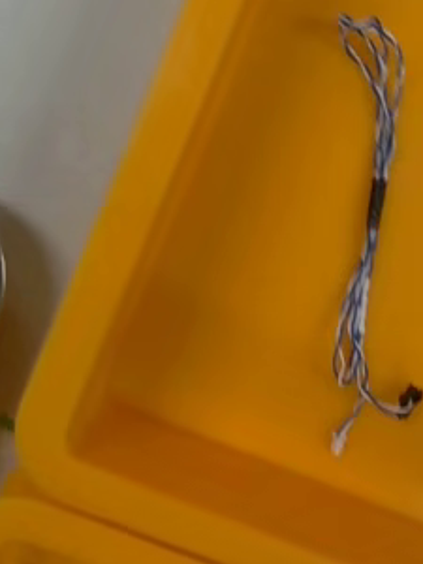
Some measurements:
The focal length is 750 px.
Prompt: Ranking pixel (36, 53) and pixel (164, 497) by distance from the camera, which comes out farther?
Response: Pixel (36, 53).

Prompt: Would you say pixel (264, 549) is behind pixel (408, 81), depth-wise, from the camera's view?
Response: No.

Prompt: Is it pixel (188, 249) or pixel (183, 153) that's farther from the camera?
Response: Pixel (188, 249).

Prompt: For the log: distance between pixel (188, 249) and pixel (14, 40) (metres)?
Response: 0.103 m.

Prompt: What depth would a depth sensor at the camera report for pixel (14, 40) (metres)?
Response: 0.285 m.

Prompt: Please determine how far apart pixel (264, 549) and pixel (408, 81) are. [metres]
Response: 0.181 m.

